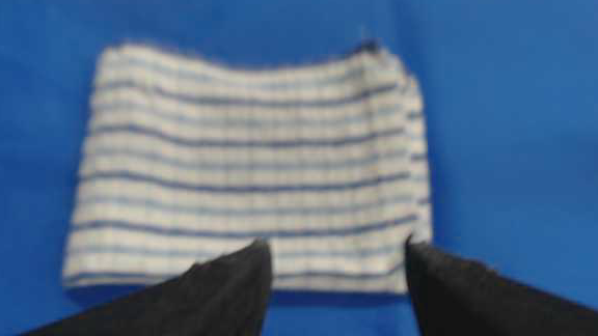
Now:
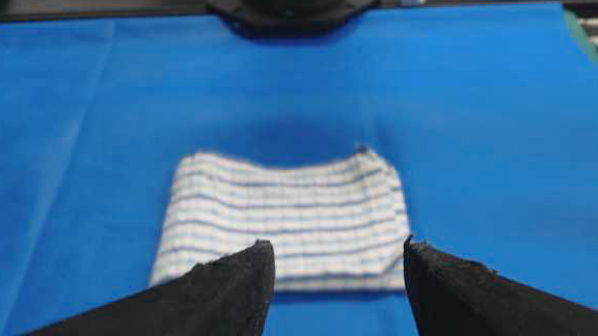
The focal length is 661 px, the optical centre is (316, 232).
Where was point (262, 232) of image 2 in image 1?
[221, 189]
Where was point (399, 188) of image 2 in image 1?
[419, 113]
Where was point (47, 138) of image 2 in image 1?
out of view
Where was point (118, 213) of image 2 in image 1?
[18, 140]
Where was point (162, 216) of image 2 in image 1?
[78, 150]
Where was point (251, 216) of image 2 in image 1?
[207, 159]
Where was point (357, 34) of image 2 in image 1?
out of view
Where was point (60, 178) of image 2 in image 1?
out of view
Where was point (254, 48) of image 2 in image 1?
out of view
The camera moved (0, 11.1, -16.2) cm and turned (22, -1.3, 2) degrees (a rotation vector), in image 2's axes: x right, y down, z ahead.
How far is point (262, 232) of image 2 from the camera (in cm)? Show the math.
In image 1: (221, 189)
Lens distortion: small
Corrected for the turn = (221, 189) rotated by (-22, 1.3, -2) degrees = (235, 453)
Parallax in y = 453 - 232 = 221 px
Pixels from centre = 453 - 232 = 221 px
Depth = (focal length * move down - pixels from centre * move ahead) / parallax = (661 * 11.1 - 221 * (-16.2)) / 221 = (7337.1 - (-3580.2)) / 221 = 10917.3 / 221 = 49.4 cm
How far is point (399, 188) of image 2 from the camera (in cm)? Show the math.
In image 1: (419, 113)
Lens distortion: small
Corrected for the turn = (419, 113) rotated by (-22, 1.3, -2) degrees = (435, 366)
Parallax in y = 366 - 188 = 178 px
Pixels from centre = 366 - 232 = 134 px
Depth = (focal length * move down - pixels from centre * move ahead) / parallax = (661 * 11.1 - 134 * (-16.2)) / 178 = (7337.1 - (-2170.8)) / 178 = 9507.9 / 178 = 53.4 cm
